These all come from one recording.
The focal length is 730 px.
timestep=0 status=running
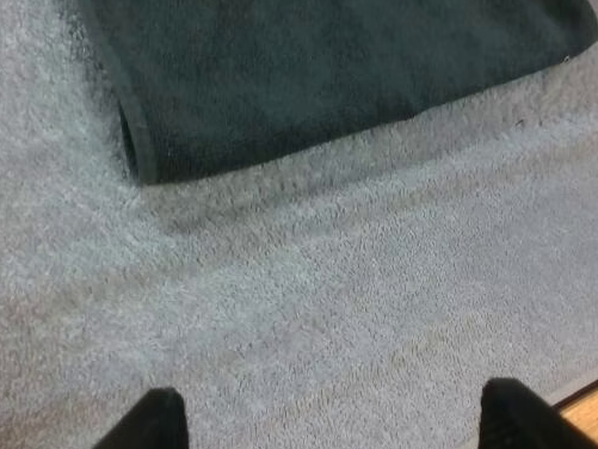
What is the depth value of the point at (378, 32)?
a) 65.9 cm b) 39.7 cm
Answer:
b
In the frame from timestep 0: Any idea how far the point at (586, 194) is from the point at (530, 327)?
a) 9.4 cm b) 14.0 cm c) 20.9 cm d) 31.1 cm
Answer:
a
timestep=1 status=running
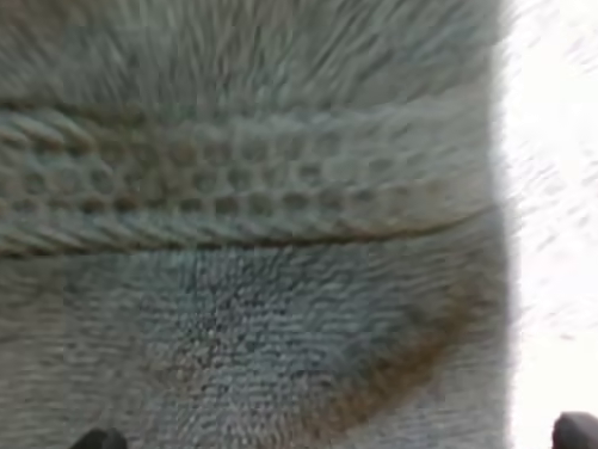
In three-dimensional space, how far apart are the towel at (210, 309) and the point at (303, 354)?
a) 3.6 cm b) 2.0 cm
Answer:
b
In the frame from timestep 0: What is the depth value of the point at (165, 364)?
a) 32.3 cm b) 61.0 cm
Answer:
a
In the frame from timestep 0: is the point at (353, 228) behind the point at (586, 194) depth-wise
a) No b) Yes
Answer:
a
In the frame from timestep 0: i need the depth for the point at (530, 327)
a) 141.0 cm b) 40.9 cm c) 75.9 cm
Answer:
b
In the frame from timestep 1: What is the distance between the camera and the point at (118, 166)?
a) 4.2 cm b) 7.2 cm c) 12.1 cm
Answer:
c
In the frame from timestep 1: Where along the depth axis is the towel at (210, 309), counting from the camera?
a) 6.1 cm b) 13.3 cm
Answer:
b
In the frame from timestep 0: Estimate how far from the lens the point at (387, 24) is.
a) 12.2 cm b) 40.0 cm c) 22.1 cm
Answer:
b
